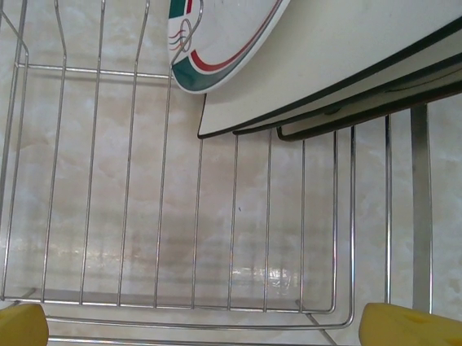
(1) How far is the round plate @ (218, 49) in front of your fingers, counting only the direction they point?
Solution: 0.175 m
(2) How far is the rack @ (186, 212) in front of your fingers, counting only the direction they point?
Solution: 0.189 m
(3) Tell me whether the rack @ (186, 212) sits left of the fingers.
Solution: yep
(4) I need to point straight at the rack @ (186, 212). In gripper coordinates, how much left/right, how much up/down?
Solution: left by 0.014 m; down by 0.065 m
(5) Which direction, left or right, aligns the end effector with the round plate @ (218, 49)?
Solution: right
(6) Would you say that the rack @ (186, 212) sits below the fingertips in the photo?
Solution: nope
